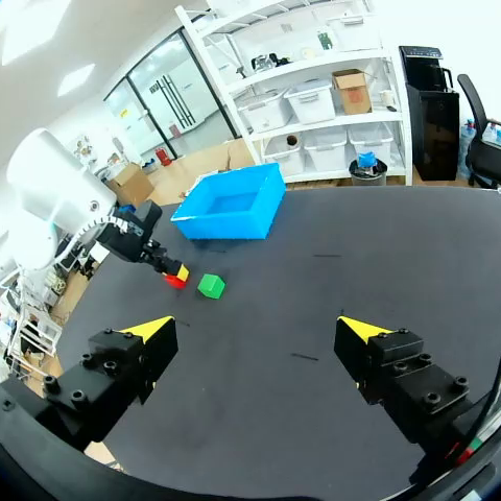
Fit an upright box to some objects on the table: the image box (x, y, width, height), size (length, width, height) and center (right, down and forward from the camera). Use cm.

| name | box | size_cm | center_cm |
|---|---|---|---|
| green cube | [197, 273, 28, 27] | [3.5, 3.3, 2.6] | [-6.6, 6.5, 37.2] |

